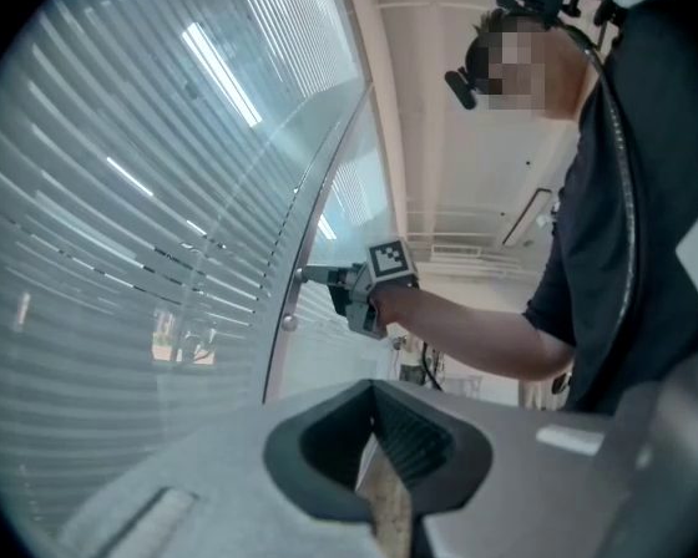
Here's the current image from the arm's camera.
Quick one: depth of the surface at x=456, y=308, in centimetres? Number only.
25.1
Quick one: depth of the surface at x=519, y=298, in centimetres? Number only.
302.5
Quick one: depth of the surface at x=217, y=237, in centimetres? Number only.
24.3
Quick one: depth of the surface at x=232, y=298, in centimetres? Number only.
27.1
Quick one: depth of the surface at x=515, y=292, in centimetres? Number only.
309.9
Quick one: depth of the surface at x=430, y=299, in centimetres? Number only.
26.7
